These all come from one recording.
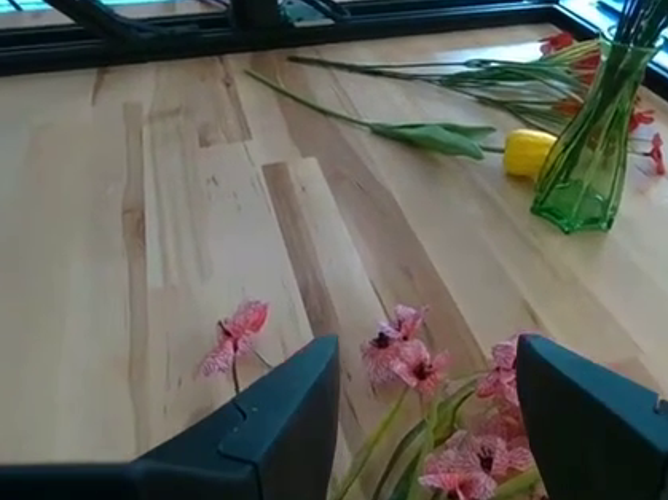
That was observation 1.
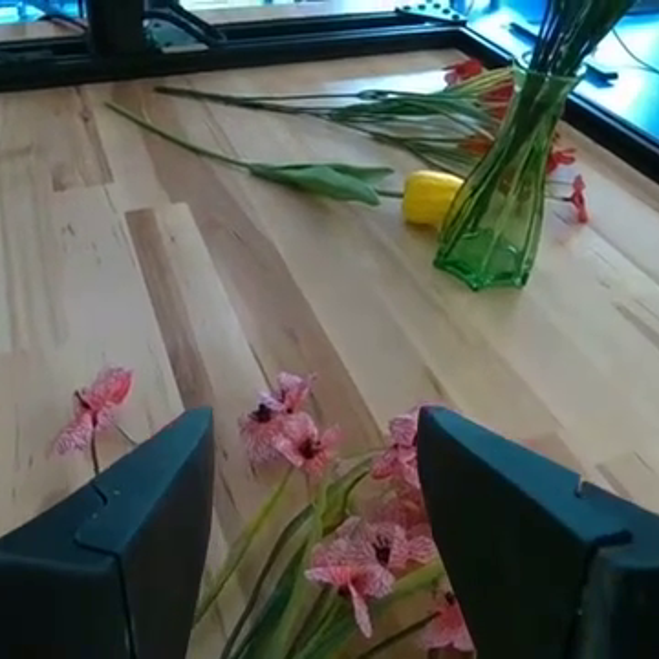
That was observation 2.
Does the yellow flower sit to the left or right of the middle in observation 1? Right.
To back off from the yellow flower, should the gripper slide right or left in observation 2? Left.
